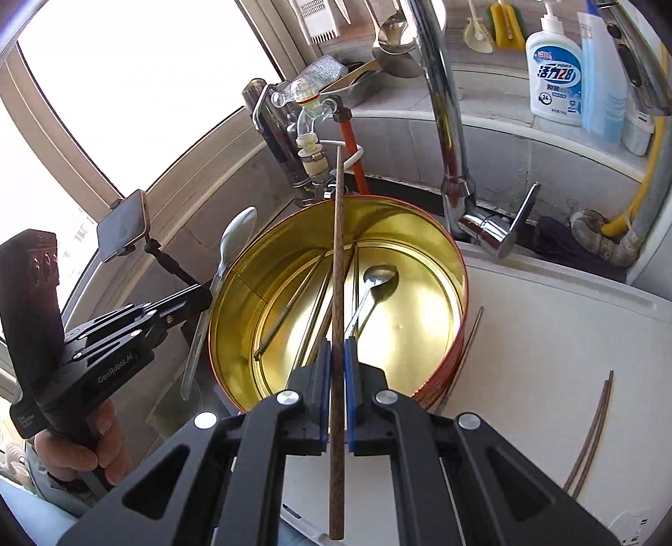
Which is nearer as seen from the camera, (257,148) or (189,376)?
(189,376)

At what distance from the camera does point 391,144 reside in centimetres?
44.2

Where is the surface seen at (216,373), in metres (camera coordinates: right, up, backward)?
(-0.117, -0.097, -0.227)

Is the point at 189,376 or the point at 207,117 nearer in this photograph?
the point at 189,376

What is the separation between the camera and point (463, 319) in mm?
175

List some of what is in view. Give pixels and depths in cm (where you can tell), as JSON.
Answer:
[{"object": "metal spoon", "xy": [378, 281], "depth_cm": 30.7}, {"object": "chopstick", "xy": [338, 259]}]

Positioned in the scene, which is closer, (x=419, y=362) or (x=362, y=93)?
(x=419, y=362)

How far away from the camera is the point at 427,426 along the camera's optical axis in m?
0.059

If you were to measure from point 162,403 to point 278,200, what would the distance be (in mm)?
578

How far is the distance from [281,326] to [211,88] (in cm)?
52.1

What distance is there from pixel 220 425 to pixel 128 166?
556 mm

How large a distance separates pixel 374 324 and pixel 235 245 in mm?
177

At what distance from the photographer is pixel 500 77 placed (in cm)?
29.2

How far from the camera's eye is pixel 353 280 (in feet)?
1.115

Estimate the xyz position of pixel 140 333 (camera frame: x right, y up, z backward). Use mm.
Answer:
(-112, -34, -119)

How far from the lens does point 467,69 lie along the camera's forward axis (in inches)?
12.78

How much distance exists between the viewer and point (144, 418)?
0.482 m

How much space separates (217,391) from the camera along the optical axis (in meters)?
0.389
